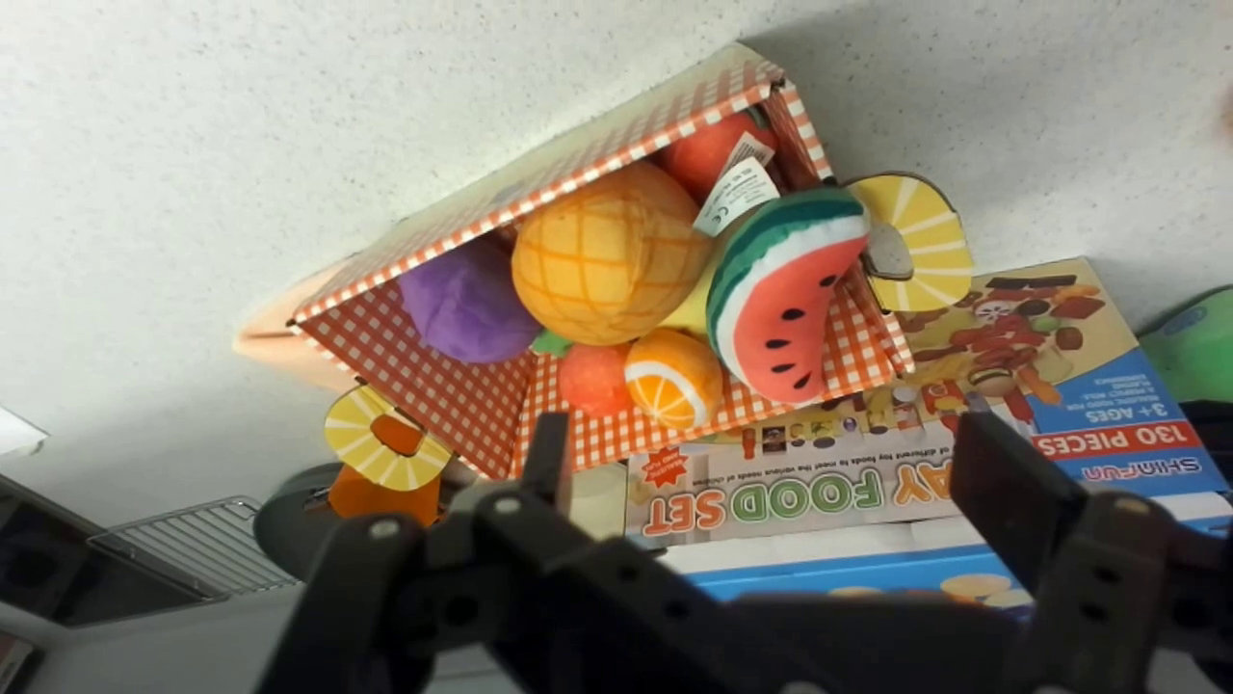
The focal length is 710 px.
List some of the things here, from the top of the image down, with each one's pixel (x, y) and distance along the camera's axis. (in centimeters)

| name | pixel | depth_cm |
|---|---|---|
| red plush fruit | [697, 160] | 31.1 |
| toy food set box | [688, 260] | 30.4 |
| yellow plush pineapple | [607, 260] | 28.8 |
| plush watermelon slice | [770, 298] | 28.6 |
| purple plush fruit | [463, 303] | 36.9 |
| toy food set box | [1044, 349] | 37.2 |
| red plush fruit | [591, 379] | 40.3 |
| red checkered box | [487, 413] | 43.6 |
| metal wire rack | [211, 549] | 76.4 |
| toy food set box | [948, 556] | 32.6 |

